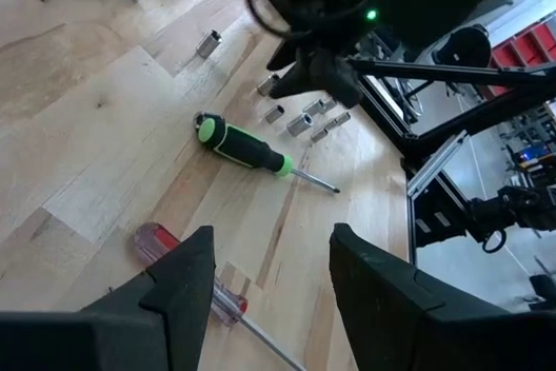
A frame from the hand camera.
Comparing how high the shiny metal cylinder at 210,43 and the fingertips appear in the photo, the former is higher.
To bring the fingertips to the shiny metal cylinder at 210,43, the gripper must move 1.9 inches left, 2.9 inches up and 12.2 inches forward.
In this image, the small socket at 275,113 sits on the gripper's right.
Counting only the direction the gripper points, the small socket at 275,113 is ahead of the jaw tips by 12.2 inches.
